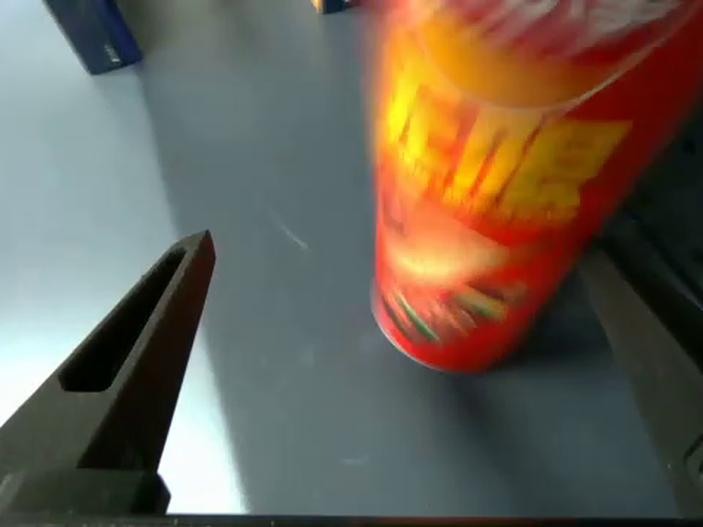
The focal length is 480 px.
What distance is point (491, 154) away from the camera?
0.291 ft

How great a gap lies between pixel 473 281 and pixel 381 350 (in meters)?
0.10

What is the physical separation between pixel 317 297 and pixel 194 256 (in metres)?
0.12

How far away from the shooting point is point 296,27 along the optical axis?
334 mm

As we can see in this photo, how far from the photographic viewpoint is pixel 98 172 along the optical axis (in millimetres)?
272

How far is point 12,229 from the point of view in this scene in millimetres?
254

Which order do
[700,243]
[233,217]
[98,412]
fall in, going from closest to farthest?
[98,412] < [700,243] < [233,217]

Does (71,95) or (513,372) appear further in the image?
(71,95)

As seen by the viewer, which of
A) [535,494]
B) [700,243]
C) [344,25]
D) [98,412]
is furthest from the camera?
[344,25]

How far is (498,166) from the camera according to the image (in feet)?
0.30

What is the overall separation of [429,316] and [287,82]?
0.21 metres

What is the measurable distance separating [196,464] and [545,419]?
0.489 feet

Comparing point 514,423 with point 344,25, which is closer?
point 514,423

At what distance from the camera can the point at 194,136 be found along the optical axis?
0.930 feet

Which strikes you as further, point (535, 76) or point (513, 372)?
point (513, 372)

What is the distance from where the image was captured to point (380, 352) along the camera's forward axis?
0.22m

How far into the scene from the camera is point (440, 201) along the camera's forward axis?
0.11 meters

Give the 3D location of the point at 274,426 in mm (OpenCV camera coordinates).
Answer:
(-33, 70, 206)

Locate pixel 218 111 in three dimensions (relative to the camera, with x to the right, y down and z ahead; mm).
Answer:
(-81, -93, 294)

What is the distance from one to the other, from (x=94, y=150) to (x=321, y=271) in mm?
157

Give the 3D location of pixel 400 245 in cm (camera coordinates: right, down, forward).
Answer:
(1.4, -0.5, 13.4)

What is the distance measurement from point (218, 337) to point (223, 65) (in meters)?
0.19

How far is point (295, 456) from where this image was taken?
0.20m
